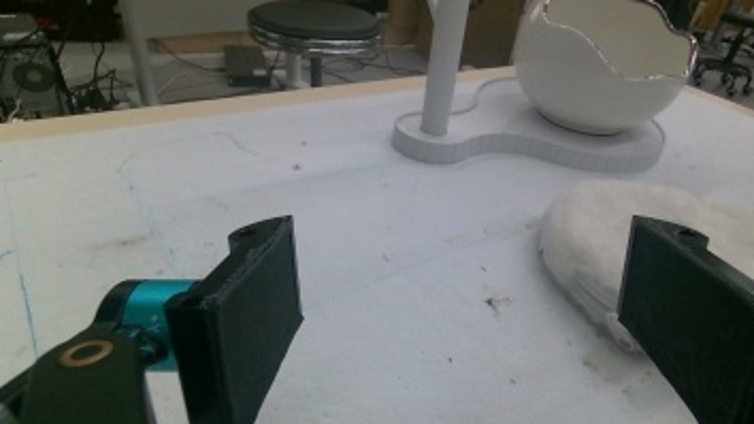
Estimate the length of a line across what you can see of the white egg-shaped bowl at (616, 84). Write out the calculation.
True size ≈ 12.9 cm
Edges: (517, 33), (681, 88)
Size in pixels = √((681 − 517)² + (88 − 33)²) = 173 px
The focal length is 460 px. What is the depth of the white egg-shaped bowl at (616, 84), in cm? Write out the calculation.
Depth = focal length × true size / size in pixels = 460 × 12.9 / 173 = 34.3 cm
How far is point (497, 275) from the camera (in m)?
0.24
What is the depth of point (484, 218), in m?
0.28
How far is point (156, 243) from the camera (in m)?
0.22
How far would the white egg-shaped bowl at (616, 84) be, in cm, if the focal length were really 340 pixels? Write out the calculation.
Depth = focal length × true size / size in pixels = 340 × 12.9 / 173 = 25.4 cm
